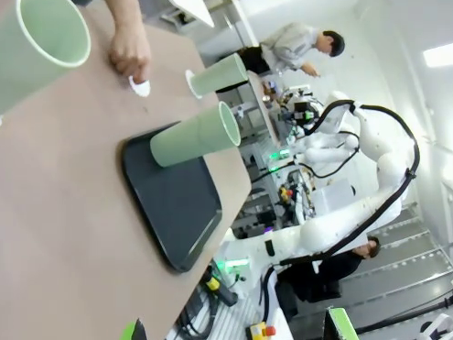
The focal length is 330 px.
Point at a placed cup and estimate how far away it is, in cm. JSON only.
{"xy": [210, 132], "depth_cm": 56.7}
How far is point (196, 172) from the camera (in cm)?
79.2
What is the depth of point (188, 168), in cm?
76.6
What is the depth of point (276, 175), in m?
2.46
